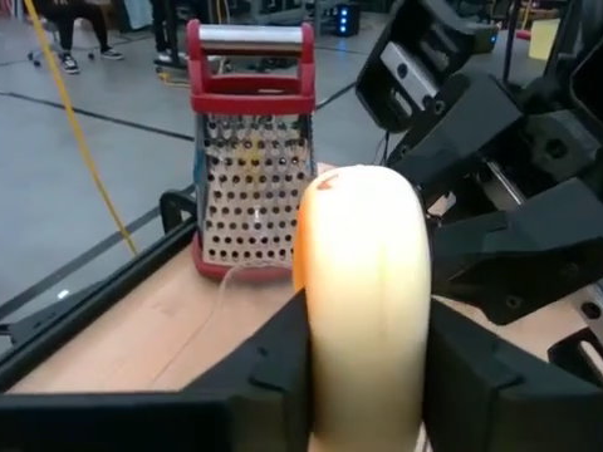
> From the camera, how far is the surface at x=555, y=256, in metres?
The surface at x=555, y=256 sits about 0.124 metres away.
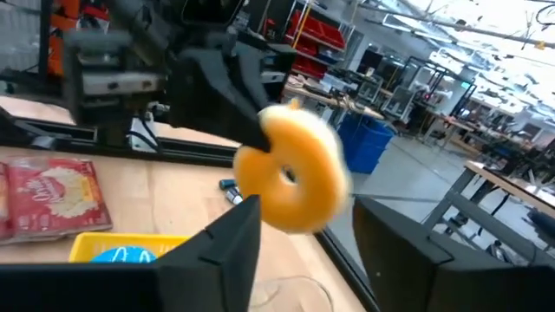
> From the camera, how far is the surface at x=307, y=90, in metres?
The surface at x=307, y=90 sits about 2.511 metres away.
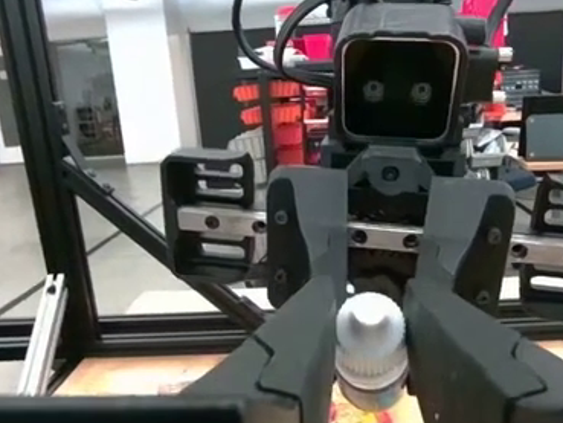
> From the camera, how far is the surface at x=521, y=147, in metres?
The surface at x=521, y=147 sits about 1.968 metres away.
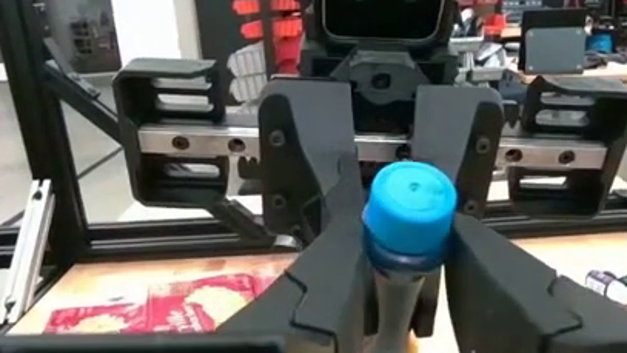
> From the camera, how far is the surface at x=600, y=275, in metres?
The surface at x=600, y=275 sits about 0.466 metres away.
